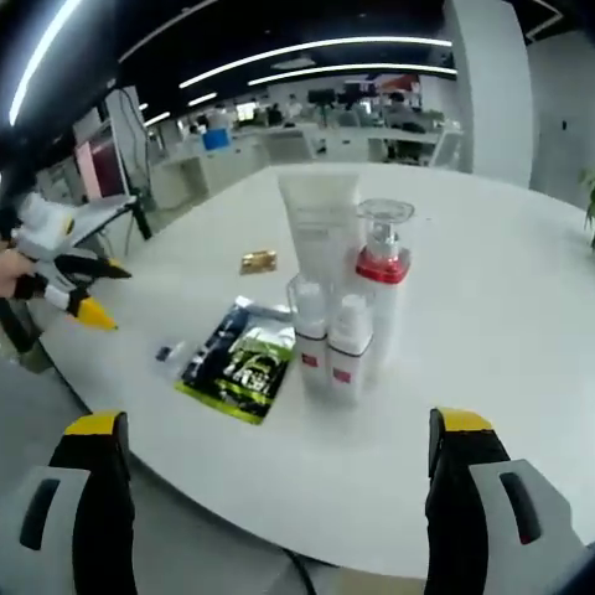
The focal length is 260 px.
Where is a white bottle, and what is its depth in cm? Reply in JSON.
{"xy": [350, 334], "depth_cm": 16.8}
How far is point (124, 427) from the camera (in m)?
0.086
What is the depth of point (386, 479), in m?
0.165
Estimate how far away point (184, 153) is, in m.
2.866
